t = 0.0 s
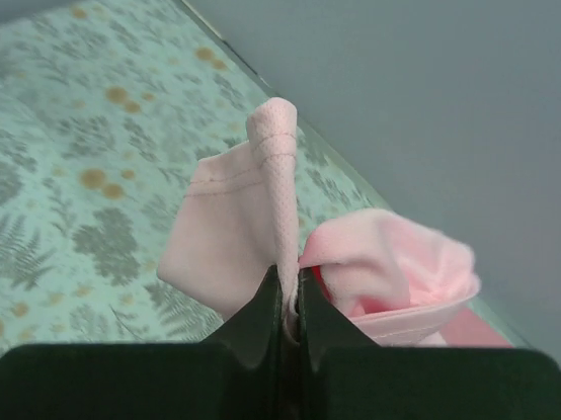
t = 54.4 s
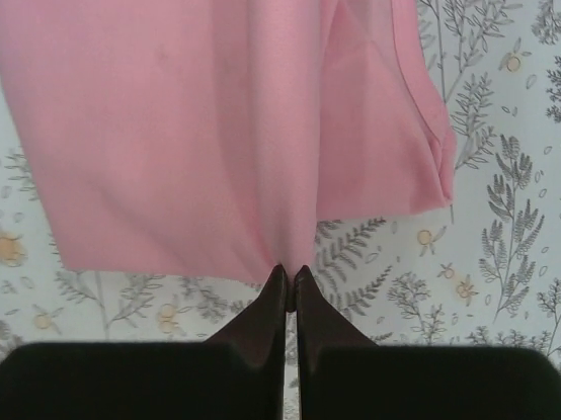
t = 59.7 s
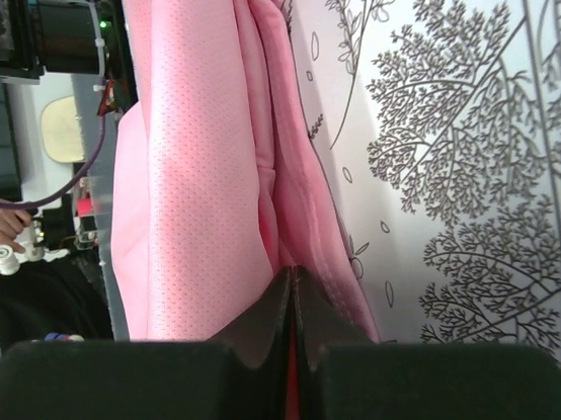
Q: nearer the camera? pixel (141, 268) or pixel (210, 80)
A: Pixel (210, 80).
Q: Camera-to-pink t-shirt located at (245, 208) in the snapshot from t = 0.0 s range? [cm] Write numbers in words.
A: Sixteen centimetres.
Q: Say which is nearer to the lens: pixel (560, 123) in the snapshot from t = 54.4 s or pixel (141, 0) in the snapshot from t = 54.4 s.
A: Pixel (141, 0) in the snapshot from t = 54.4 s.
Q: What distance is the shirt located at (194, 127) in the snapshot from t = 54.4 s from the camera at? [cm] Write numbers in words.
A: Twenty centimetres.
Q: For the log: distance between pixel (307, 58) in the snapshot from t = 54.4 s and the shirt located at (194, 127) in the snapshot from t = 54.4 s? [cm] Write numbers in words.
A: Seven centimetres.
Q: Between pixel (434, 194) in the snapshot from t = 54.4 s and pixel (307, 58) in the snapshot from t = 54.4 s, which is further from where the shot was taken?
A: Pixel (434, 194) in the snapshot from t = 54.4 s.
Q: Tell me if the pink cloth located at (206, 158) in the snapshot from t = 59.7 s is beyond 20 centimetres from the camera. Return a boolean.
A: False
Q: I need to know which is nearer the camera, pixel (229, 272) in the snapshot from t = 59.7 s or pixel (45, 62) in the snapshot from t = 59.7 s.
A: Pixel (229, 272) in the snapshot from t = 59.7 s.
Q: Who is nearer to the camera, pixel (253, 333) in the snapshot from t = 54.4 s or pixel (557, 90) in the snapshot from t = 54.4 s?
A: Pixel (253, 333) in the snapshot from t = 54.4 s.
